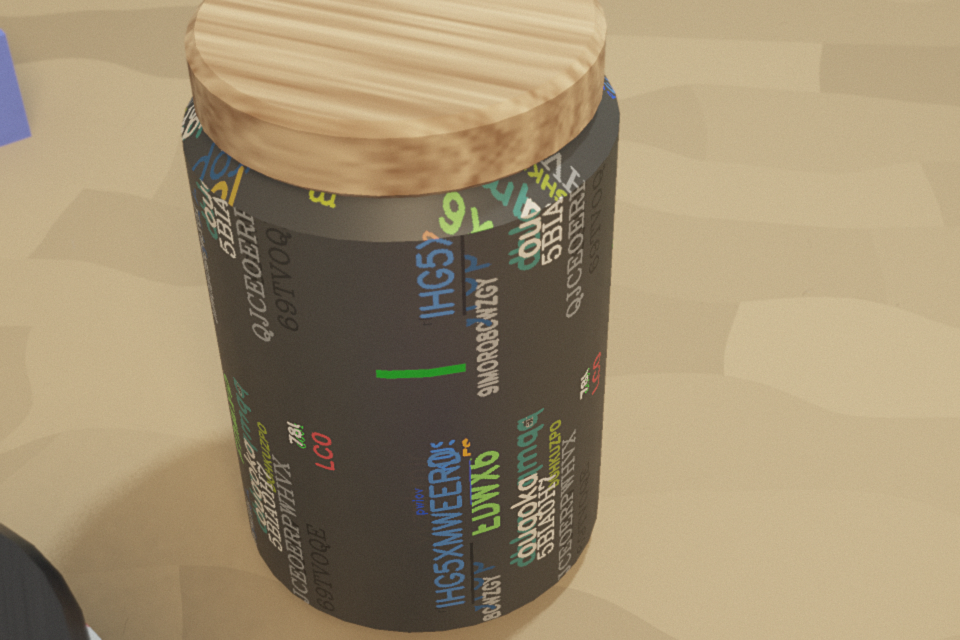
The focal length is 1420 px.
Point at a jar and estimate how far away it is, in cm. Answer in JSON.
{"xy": [409, 290], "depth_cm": 24.1}
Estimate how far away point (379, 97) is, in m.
0.231
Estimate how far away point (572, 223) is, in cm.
24.9
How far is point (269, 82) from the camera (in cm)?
23.5
